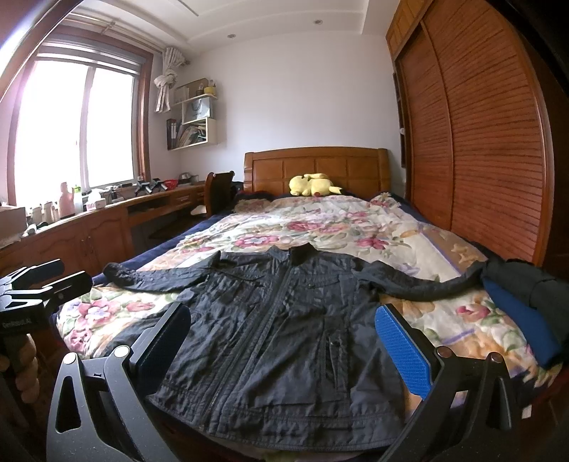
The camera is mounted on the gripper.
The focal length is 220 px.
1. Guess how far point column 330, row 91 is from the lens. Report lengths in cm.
That's 174.5 centimeters.
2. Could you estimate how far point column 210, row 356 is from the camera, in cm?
Point column 210, row 356 sits about 28.1 centimeters away.
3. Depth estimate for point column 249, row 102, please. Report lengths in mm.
Around 1939 millimeters.
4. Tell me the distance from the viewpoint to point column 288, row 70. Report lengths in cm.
Maybe 174.3 centimeters.
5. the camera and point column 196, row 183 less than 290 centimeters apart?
yes
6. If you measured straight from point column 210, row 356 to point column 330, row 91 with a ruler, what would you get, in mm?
Estimated: 2229 millimeters.
